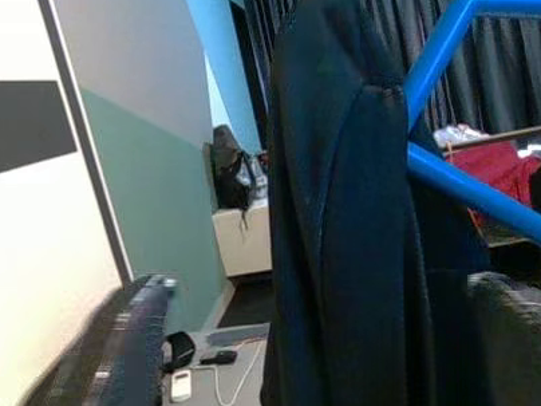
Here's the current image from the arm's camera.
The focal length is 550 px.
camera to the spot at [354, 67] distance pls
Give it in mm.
133

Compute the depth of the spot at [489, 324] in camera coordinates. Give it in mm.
99

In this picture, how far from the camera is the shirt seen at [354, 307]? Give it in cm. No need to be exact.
12

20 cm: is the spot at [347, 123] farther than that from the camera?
nope

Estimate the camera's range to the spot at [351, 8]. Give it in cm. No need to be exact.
14

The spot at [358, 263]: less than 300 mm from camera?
yep

